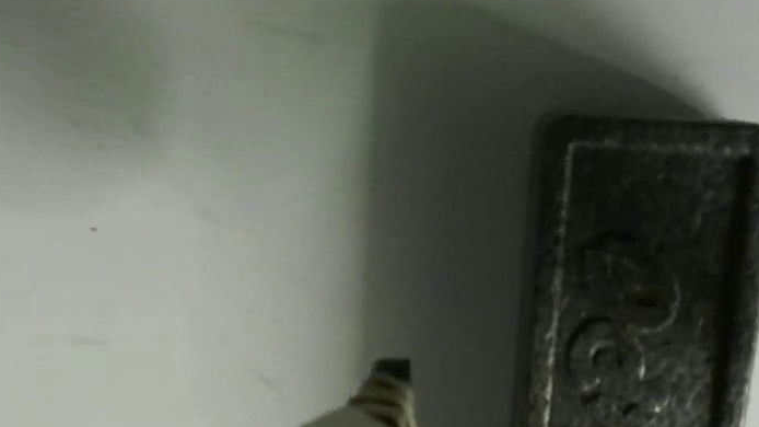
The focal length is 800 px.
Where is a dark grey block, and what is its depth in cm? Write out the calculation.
Pixel: (655, 188)
Edges: (524, 327), (752, 348)
Span in the image = √((752 − 524)² + (348 − 327)²) = 229 px
Real span ≈ 5.0 cm
Depth = focal length × real span ÷ span in the image = 800 × 5.0 ÷ 229 = 17.5 cm
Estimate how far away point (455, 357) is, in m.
0.212
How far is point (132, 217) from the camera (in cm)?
20.3
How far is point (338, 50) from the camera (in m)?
0.193
